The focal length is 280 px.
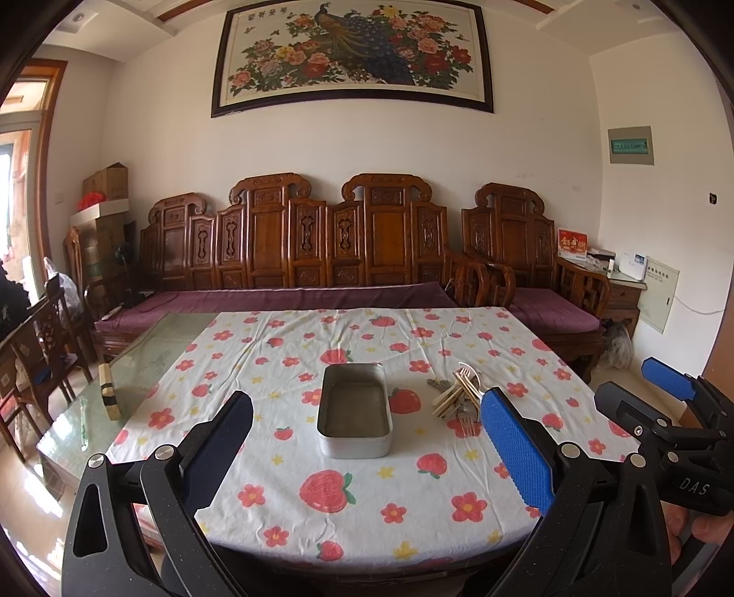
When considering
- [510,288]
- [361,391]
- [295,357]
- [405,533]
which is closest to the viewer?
[405,533]

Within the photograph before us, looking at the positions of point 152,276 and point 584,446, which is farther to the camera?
point 152,276

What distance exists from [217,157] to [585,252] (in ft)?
8.472

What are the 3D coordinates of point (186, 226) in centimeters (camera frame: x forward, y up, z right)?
(152.0, 56.5, -118.7)

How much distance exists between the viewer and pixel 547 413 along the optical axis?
1.579 ft

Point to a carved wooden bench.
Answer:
[297, 256]

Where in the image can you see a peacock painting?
(353, 50)

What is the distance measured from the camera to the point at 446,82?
1.262 metres

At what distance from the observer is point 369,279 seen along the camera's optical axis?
1.603 meters

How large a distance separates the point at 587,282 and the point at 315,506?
1.684 meters

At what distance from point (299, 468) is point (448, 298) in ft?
3.851

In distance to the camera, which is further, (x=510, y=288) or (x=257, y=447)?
(x=510, y=288)

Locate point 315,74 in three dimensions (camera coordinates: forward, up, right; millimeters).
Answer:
(1235, 1443, -307)

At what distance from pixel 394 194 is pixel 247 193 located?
885 mm

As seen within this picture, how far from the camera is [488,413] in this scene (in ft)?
0.340

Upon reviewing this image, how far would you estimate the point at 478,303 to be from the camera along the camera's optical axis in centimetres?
110.1

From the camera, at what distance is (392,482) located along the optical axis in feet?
1.226

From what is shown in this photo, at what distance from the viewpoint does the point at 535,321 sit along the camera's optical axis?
3.595 feet

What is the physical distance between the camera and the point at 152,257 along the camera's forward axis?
60.64 inches
